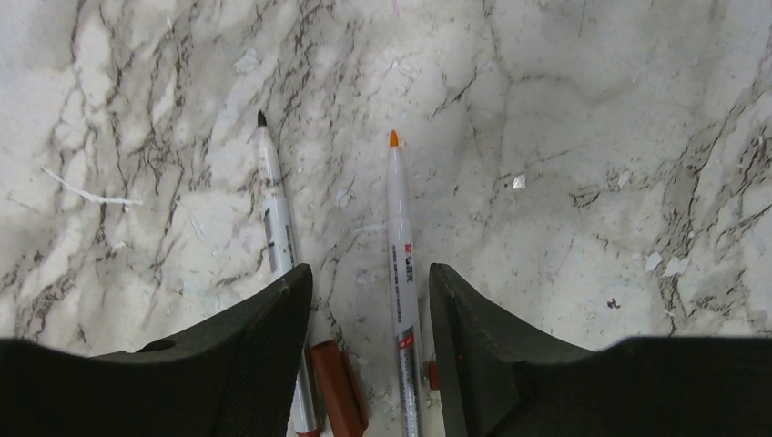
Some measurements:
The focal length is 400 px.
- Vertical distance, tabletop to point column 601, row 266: 0 millimetres
